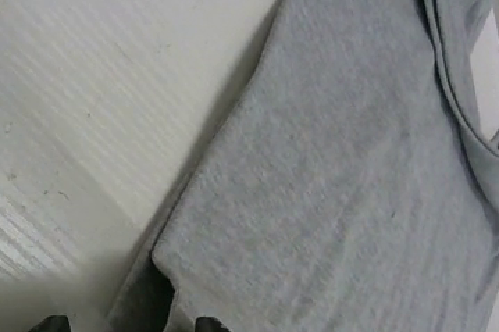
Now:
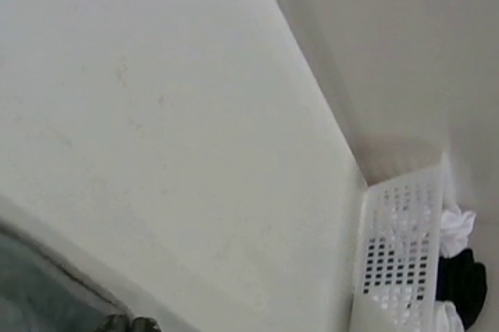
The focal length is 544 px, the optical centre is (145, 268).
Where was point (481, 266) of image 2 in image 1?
out of view
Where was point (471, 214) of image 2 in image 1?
out of view
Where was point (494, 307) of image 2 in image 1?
out of view
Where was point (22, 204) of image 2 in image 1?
out of view
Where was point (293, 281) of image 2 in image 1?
out of view
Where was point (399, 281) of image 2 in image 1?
out of view
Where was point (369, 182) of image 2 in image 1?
out of view
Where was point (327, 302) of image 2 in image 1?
out of view
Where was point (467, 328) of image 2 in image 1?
out of view
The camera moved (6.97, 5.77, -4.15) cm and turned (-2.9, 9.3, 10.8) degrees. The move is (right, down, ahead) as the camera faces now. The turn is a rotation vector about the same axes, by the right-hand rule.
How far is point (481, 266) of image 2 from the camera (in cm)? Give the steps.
Same point in image 1: out of view, so can't triangulate
Depth ≈ 83.1 cm
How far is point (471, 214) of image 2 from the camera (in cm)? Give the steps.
Same point in image 1: out of view, so can't triangulate
Depth ≈ 82.4 cm
